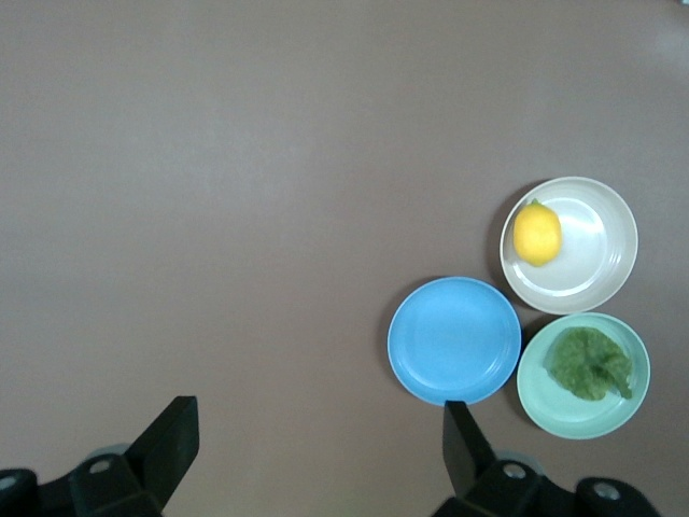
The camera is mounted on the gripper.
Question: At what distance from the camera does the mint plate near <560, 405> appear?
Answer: 64.8cm

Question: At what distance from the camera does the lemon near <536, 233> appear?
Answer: 55.1cm

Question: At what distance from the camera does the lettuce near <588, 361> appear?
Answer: 62.1cm

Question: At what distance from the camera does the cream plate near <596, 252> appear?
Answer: 61.3cm

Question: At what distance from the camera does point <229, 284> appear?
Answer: 63.4cm

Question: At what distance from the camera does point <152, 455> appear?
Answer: 11.5cm

